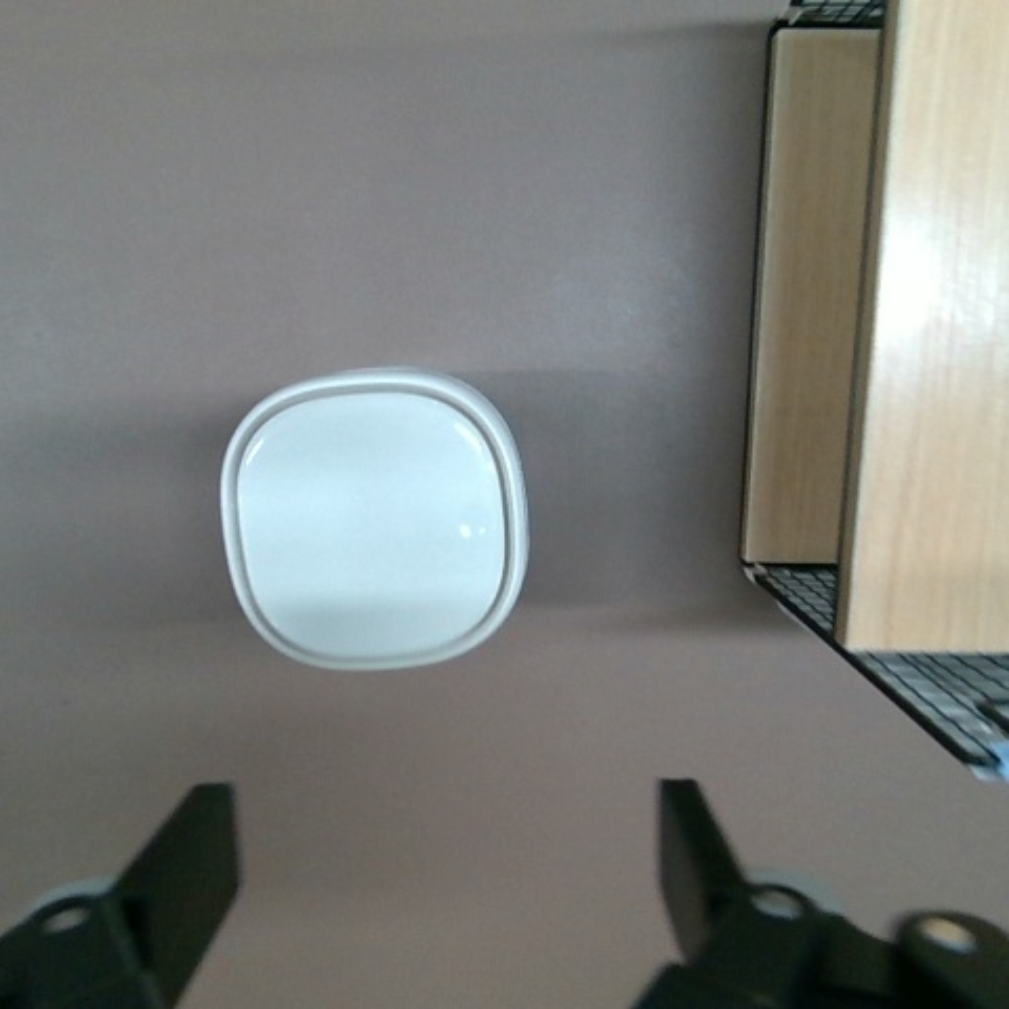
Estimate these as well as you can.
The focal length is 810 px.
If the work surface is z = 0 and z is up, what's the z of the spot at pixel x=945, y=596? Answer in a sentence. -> Its height is 16.3 centimeters.
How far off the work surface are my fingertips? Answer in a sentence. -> The tips are 33.7 centimeters up.
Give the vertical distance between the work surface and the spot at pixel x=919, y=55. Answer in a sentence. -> It's 16.5 centimeters up.
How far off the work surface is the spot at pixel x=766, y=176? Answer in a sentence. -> Its height is 1.6 centimeters.
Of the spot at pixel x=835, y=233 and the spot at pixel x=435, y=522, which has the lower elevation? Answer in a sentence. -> It's the spot at pixel x=835, y=233.
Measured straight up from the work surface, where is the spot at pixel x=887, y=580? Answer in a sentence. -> It's 16.2 centimeters up.
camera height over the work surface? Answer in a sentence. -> The camera is at 48.1 centimeters.
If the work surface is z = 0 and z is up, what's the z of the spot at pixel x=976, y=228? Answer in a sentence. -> Its height is 16.4 centimeters.
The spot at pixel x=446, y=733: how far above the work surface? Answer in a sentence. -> Its height is 0.0 centimeters.
